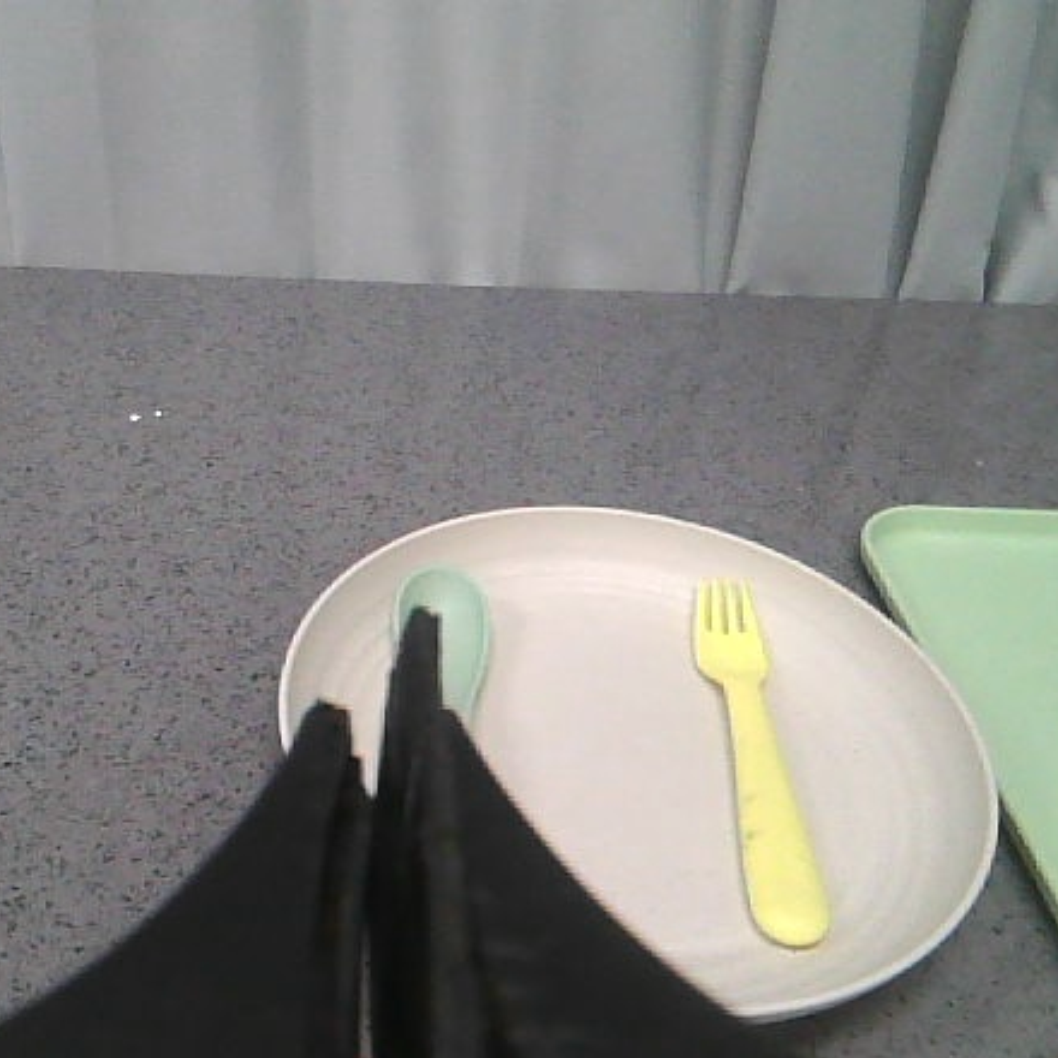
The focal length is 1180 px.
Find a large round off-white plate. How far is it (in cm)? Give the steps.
Position in the image: (597, 727)
Endpoints: (378, 551), (966, 907)
Size in pixels = √((966 - 378)² + (907 - 551)²) = 687 px
True size ≈ 22.1 cm
Depth = focal length · true size / size in pixels = 1180 · 22.1 / 687 = 38.0 cm
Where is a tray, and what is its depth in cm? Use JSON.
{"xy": [1030, 602], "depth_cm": 47.8}
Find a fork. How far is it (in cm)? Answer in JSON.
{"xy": [785, 888], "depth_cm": 34.6}
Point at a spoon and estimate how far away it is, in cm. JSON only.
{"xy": [443, 590], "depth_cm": 43.9}
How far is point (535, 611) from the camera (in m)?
0.454
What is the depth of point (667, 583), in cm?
46.5
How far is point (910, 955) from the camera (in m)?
0.305
